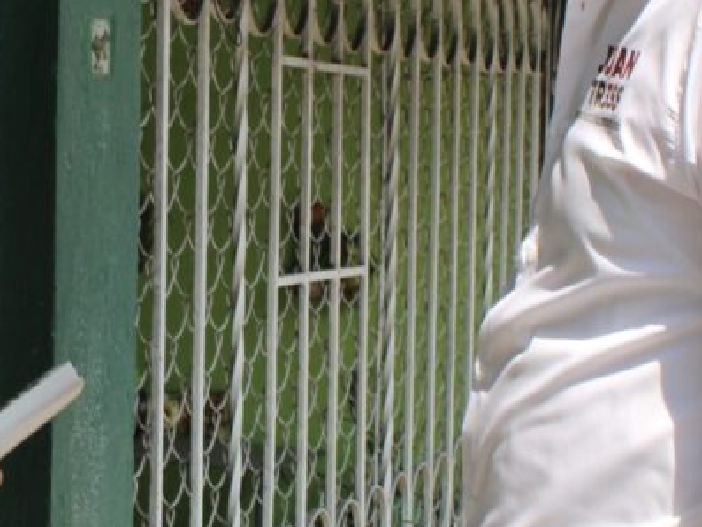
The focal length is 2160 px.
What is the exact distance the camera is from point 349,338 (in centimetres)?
488

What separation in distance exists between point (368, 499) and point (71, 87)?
1987 millimetres

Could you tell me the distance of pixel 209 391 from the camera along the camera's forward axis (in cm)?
402

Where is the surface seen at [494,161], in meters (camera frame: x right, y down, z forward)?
(0.38, -0.27, 5.85)

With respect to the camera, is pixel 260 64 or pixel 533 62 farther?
pixel 533 62

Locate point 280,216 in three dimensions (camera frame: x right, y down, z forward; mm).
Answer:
(-129, -85, 3925)

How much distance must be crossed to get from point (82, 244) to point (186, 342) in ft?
5.06

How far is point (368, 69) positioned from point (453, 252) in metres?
1.22

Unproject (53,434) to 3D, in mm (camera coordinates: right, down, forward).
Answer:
(-409, 236, 2957)

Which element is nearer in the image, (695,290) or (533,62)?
(695,290)

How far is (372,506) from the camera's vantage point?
4.82 m

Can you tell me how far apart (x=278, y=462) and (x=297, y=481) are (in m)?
0.05

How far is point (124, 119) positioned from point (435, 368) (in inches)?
95.5

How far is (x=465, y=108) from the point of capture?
18.6 feet

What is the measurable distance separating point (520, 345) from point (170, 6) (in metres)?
1.48

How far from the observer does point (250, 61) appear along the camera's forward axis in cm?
387

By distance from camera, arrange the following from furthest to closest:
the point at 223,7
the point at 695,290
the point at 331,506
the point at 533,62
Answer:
the point at 533,62 → the point at 331,506 → the point at 223,7 → the point at 695,290

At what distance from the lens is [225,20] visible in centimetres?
361

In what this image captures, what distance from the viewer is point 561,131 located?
2062 millimetres

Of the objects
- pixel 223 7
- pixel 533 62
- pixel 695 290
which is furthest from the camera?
pixel 533 62

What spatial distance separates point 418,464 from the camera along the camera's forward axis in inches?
209

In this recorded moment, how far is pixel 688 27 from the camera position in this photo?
193 centimetres

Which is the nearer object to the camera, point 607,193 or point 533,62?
point 607,193
